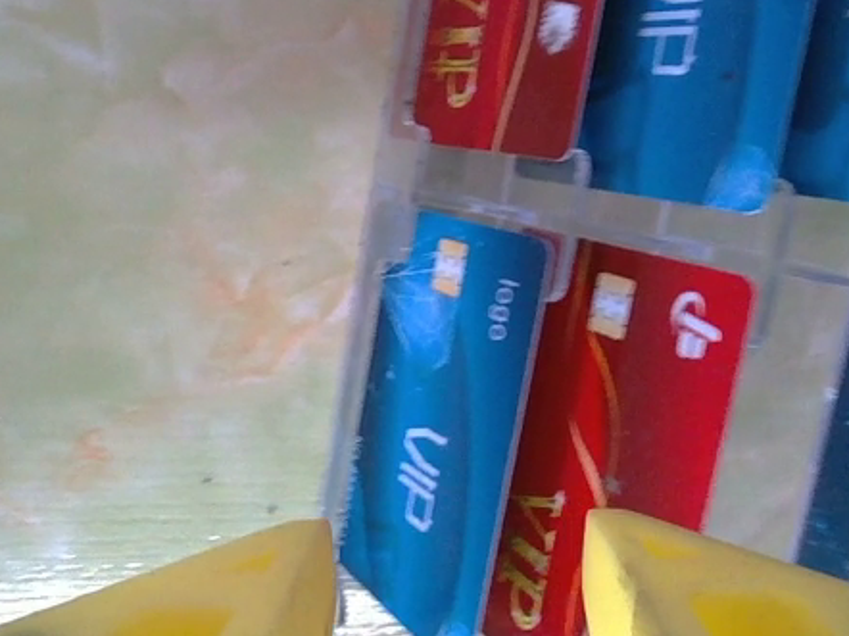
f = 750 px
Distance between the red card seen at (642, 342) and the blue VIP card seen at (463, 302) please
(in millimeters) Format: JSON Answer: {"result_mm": 36}
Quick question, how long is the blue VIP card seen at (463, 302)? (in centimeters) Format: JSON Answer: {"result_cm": 8.3}
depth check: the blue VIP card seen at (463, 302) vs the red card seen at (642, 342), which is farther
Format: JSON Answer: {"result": "blue VIP card"}
